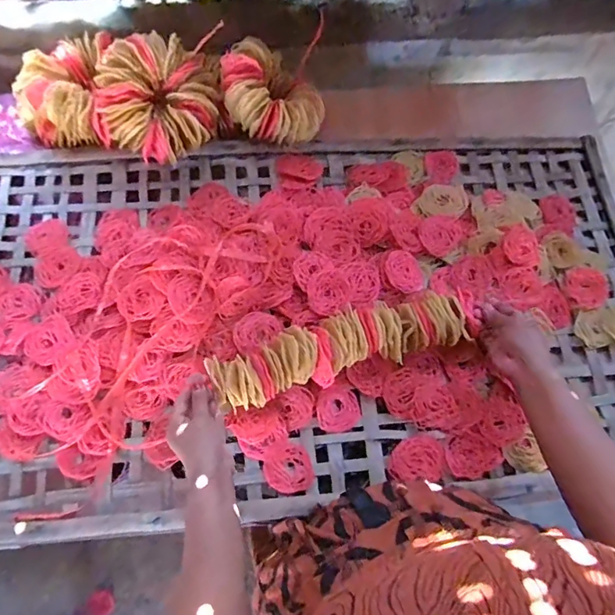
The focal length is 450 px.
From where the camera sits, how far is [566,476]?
491 mm

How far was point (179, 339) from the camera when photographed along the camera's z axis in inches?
24.56

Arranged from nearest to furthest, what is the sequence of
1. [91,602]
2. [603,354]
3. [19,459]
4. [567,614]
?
[567,614]
[19,459]
[603,354]
[91,602]

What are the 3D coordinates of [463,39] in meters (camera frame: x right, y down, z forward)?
(0.301, -0.515, 0.900)

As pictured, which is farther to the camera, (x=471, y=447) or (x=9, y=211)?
(x=9, y=211)

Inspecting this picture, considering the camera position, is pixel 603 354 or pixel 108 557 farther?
pixel 108 557

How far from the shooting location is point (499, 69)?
931mm

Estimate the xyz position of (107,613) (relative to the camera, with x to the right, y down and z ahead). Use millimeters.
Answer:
(-522, 799, 1145)

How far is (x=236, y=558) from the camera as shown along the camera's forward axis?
1.395 feet

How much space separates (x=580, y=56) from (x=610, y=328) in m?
0.629

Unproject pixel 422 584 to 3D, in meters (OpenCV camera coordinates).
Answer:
(0.075, 0.180, 0.288)

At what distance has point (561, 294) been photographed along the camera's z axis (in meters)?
0.709

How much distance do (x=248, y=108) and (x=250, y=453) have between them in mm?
523

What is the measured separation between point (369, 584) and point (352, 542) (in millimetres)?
105

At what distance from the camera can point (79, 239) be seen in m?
0.707

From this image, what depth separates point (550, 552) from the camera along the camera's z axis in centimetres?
29.4

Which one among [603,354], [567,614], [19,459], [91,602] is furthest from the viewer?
[91,602]

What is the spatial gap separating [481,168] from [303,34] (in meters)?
0.432

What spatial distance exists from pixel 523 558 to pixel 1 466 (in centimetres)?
61.9

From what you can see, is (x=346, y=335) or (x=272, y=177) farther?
(x=272, y=177)

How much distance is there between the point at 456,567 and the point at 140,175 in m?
0.700

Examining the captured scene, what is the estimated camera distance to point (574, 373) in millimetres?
672

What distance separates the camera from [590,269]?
721 mm
